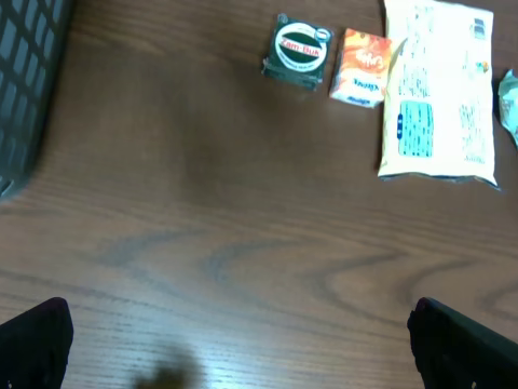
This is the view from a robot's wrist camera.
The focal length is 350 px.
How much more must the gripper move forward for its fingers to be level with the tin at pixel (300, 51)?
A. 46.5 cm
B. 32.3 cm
B
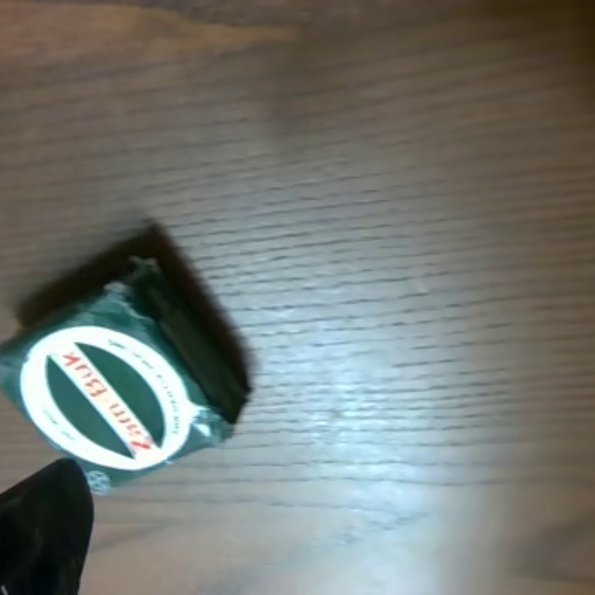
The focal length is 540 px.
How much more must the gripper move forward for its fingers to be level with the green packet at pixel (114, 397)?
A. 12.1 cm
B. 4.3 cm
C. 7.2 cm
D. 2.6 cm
C
